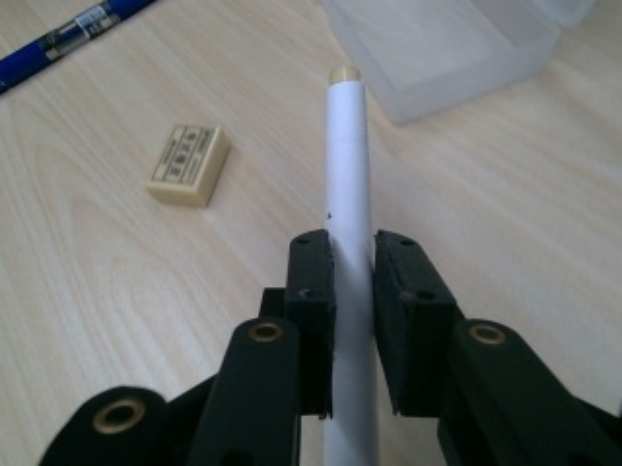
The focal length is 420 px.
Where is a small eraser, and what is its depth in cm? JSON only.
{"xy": [181, 181], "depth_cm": 16.0}
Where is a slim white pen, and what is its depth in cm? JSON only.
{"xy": [350, 433], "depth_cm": 8.2}
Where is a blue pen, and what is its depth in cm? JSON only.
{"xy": [4, 74], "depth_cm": 21.4}
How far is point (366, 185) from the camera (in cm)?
9.6
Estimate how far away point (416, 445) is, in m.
0.114
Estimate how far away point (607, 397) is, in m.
0.117
